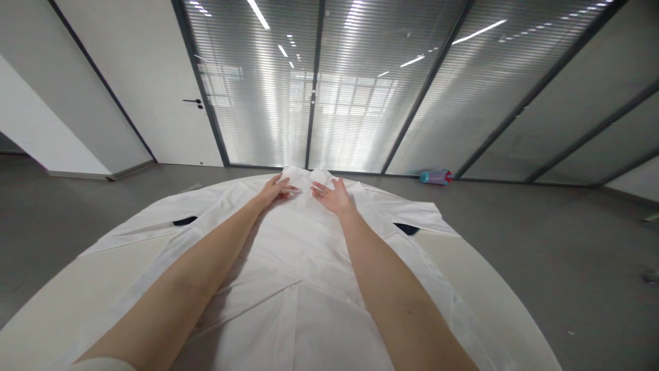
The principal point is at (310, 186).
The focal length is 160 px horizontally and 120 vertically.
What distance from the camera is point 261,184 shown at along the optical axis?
21.10 inches

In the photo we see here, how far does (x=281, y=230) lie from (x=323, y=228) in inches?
3.77

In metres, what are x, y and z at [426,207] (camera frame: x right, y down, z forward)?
(0.342, 0.084, 0.480)

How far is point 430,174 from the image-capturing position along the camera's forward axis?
2169 millimetres

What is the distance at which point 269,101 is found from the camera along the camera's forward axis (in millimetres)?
3458

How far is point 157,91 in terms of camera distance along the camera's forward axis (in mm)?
1629

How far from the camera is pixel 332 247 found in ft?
1.101

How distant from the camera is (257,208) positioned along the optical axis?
0.396m

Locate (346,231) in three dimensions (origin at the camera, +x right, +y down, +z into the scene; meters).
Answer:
(0.080, 0.135, 0.361)

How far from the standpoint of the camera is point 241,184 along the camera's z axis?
52.6cm

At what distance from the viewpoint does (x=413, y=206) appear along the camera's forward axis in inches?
18.67

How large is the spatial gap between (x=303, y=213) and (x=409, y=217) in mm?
285

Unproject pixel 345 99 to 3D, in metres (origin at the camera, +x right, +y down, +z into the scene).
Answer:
(1.348, -4.344, 6.200)

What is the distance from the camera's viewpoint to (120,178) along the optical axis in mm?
2058
